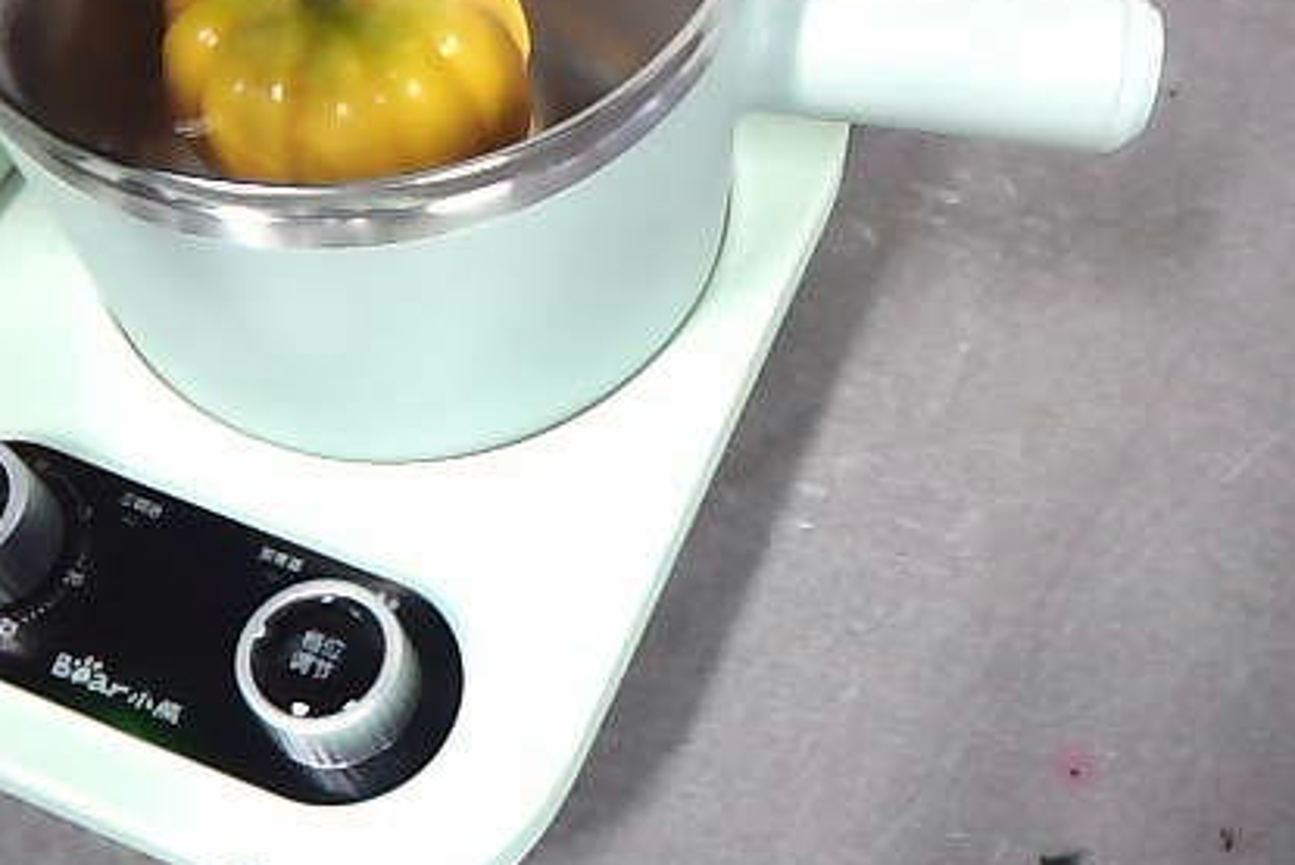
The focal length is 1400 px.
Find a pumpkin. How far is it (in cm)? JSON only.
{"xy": [351, 32], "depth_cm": 30.2}
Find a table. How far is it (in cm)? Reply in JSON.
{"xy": [1249, 516], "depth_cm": 37.2}
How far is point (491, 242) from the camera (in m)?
0.25
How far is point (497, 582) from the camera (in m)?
0.30
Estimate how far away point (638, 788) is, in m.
0.34
